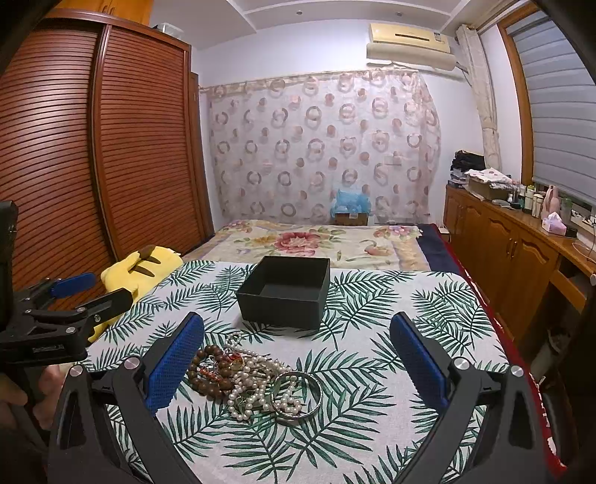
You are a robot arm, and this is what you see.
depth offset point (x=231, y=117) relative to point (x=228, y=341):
168.7 cm
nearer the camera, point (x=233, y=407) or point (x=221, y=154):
point (x=233, y=407)
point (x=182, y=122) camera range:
114.6 cm
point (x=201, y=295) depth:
43.3 cm
